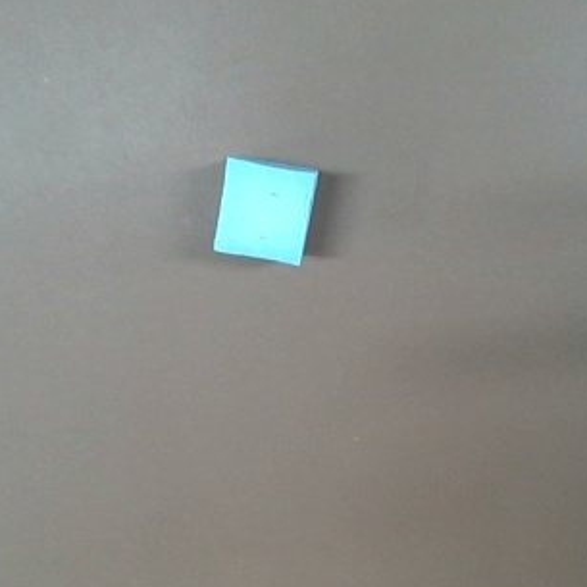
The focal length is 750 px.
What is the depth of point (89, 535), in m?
0.631
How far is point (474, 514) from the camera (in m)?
0.608
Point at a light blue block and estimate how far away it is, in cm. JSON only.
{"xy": [266, 197], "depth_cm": 48.4}
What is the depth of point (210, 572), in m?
0.636
